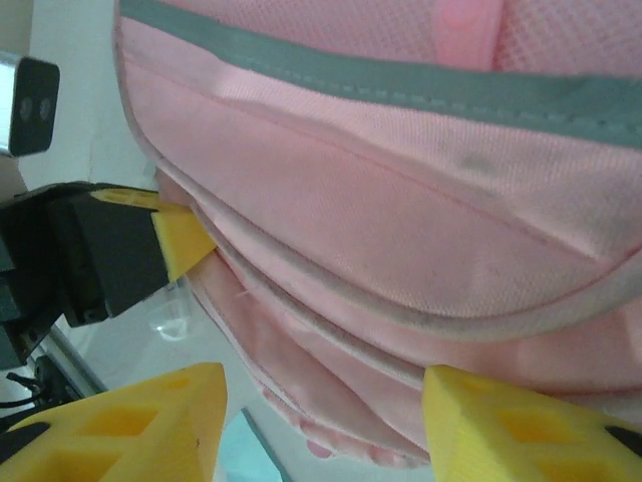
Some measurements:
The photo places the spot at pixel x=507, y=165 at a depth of eight centimetres.
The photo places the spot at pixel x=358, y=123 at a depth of ten centimetres.
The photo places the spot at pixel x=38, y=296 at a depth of seventeen centimetres.
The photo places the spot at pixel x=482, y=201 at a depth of nine centimetres.
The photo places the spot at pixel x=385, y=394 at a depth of thirteen centimetres.
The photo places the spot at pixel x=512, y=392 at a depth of eight centimetres.
